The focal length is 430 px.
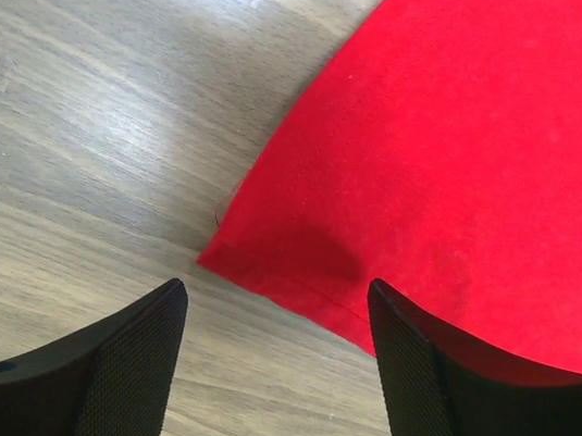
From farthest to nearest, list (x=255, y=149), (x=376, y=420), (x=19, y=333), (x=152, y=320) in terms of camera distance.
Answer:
1. (x=376, y=420)
2. (x=19, y=333)
3. (x=255, y=149)
4. (x=152, y=320)

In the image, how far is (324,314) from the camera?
166 millimetres

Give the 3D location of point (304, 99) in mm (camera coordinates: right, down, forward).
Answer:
(4, -37, 134)

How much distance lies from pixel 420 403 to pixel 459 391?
0.084 ft

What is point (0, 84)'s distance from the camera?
0.130m

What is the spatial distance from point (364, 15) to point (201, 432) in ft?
0.586

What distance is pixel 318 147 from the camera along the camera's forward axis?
14.0cm

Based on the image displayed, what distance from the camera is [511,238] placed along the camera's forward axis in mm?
155

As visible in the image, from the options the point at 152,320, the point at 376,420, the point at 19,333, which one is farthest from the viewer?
the point at 376,420

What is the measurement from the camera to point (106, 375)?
88 mm

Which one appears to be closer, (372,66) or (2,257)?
(372,66)

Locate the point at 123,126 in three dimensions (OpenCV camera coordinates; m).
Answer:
(-0.053, -0.029, 0.136)

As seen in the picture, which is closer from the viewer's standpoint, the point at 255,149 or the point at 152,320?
the point at 152,320

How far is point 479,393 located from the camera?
63 mm

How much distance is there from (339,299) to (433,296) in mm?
37

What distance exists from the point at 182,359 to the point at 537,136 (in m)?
0.155

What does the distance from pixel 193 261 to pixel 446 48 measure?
0.358 feet

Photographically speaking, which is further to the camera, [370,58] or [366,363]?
[366,363]

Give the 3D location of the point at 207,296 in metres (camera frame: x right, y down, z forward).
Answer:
(-0.032, 0.030, 0.160)

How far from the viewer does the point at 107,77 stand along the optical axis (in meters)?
0.130

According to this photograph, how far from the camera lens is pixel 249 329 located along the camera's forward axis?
167 mm

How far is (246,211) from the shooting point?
14.8 centimetres

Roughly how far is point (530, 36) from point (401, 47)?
39 mm
